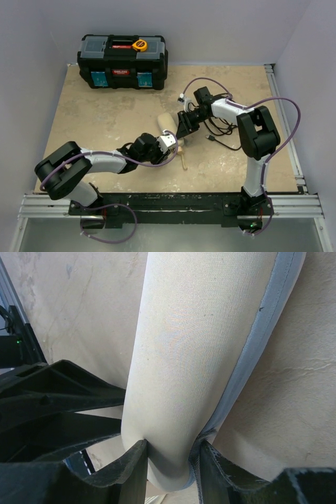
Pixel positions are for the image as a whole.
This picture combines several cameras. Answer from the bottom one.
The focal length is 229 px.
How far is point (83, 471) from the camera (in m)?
0.35
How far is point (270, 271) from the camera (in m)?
0.09
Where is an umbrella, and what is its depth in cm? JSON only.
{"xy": [199, 330], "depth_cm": 10.3}
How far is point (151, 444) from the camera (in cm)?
13.7
